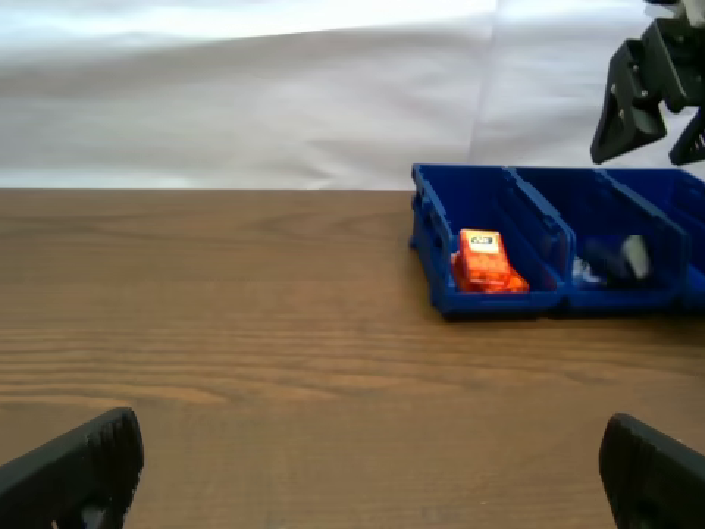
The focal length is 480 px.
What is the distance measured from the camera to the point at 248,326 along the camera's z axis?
383 millimetres

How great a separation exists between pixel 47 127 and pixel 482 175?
491mm

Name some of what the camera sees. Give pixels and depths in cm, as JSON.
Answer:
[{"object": "white backdrop", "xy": [196, 88], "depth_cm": 53.4}]

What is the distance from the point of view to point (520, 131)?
1.901 feet

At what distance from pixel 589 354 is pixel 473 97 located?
1.072 ft

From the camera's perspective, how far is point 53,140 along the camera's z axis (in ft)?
1.828

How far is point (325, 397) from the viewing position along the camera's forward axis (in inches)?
12.73

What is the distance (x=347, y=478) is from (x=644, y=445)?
22.2 cm

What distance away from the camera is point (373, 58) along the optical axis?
1.725ft

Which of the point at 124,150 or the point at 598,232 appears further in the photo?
the point at 124,150

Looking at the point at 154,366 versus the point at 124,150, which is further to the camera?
the point at 124,150

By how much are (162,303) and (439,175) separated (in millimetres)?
286

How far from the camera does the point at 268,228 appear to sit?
1.724ft

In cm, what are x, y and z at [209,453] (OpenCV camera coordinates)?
(-8.5, 11.2, 28.2)

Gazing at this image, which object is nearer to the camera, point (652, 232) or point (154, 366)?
point (154, 366)

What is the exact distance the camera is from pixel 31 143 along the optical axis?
1.832 ft

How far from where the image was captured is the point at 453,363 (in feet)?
1.172

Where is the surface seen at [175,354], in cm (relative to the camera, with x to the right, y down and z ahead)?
(-13.0, 6.7, 35.3)
